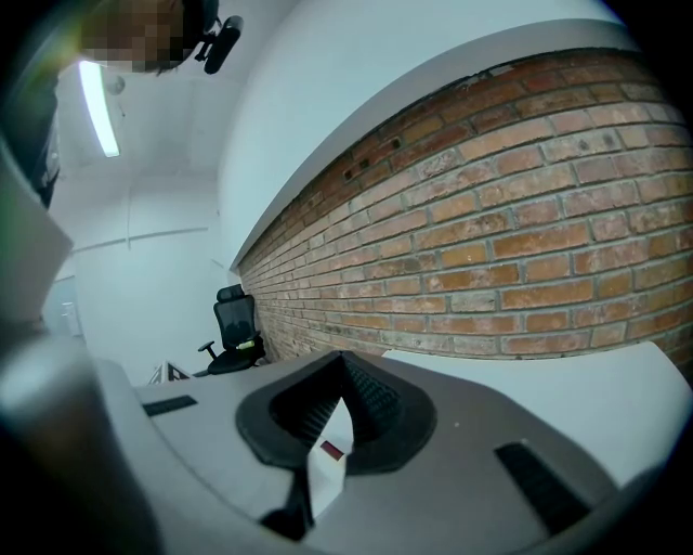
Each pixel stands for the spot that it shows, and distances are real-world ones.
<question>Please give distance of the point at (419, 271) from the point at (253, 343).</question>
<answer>As the crow flies, the point at (419, 271) to the point at (253, 343) is 71.9 inches.</answer>
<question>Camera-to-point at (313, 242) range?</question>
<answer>The photo places the point at (313, 242) at a depth of 28.7 inches.</answer>
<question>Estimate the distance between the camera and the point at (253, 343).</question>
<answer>The point at (253, 343) lies at roughly 61.8 inches from the camera.</answer>
